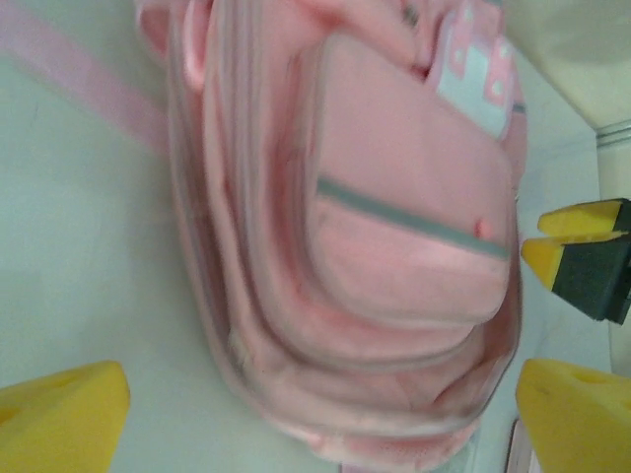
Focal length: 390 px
(1) Tell me the distance from the viewpoint to the point at 497,140. Round it. Don't use digits.
Solution: Thirty-one centimetres.
(2) Give the depth of the point at 407,118 relative to the camera. Round it. Don't use digits.
Solution: Twenty-four centimetres.
(3) Going by depth from the camera, is the point at 199,22 the nearer one relative to the point at 439,280?
Solution: Yep.
